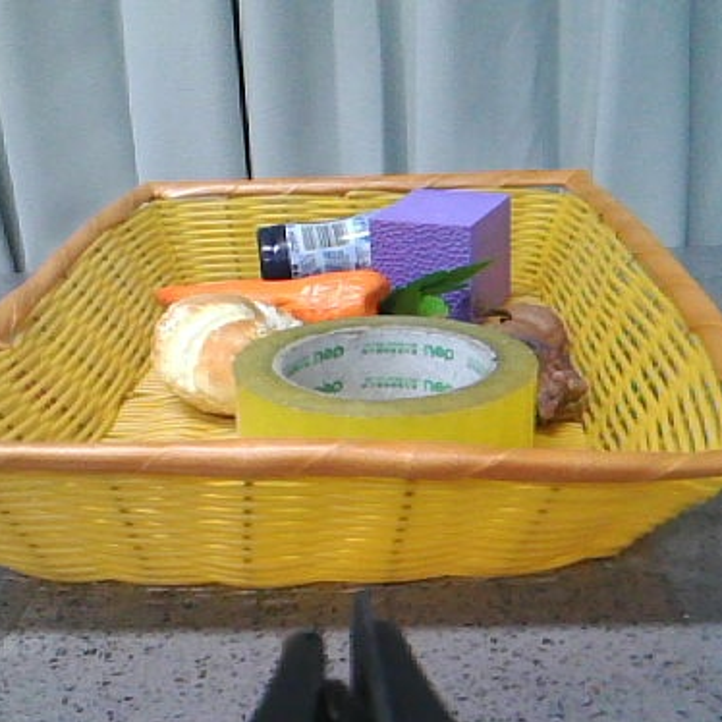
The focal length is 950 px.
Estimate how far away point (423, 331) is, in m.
0.380
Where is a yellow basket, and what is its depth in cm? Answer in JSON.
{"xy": [143, 487], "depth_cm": 28.0}
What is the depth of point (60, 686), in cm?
27.4
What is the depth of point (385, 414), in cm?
30.0
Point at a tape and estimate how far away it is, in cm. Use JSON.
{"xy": [387, 377], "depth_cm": 39.0}
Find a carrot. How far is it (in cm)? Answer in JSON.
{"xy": [340, 294], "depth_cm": 49.7}
